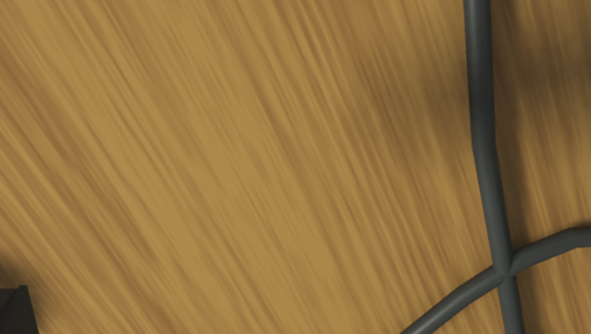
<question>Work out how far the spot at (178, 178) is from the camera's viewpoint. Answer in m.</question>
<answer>It's roughly 0.162m from the lens.</answer>
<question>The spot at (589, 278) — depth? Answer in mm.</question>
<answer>The camera is 182mm from the spot at (589, 278).</answer>
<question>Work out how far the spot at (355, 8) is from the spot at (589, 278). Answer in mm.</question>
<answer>Somewhere around 101mm.</answer>
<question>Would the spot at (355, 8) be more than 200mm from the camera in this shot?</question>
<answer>No</answer>
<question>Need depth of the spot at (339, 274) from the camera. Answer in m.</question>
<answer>I'd estimate 0.178m.</answer>
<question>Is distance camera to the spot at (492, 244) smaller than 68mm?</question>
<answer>No</answer>
